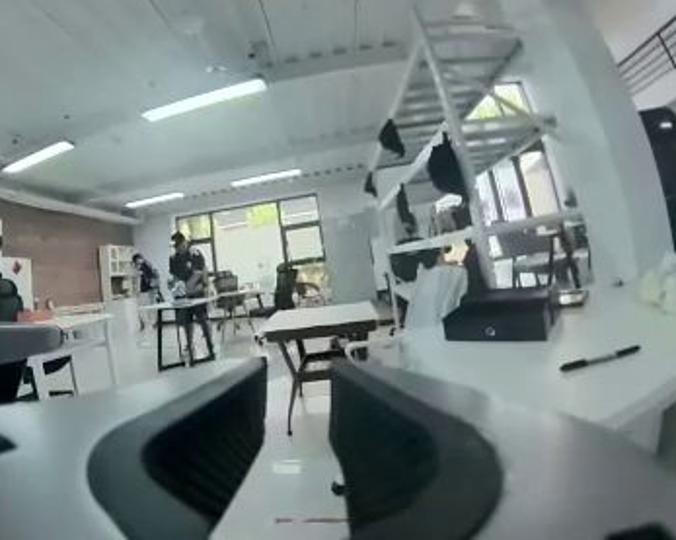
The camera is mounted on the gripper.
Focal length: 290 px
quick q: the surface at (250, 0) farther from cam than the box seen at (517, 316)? Yes.
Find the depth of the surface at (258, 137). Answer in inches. 144.5 in.
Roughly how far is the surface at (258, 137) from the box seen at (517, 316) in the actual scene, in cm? 392.2 cm.
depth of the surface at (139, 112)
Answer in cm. 224.8 cm.
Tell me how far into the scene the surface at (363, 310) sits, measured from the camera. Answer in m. 1.862 m.
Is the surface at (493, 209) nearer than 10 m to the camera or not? Yes.
